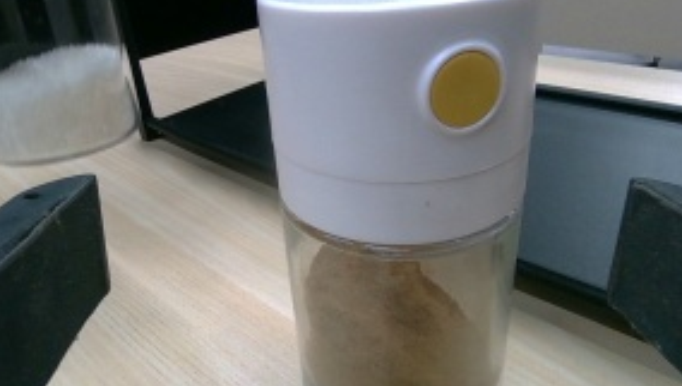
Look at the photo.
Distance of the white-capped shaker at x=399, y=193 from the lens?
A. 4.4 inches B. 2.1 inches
A.
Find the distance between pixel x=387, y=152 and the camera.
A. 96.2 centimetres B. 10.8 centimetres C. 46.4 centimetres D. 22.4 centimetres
B.
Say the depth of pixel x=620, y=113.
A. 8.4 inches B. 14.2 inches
B.
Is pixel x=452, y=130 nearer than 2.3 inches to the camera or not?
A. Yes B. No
B.
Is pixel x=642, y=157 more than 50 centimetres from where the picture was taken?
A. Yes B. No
B.
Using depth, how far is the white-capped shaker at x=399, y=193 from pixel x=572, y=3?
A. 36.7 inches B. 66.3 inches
B.
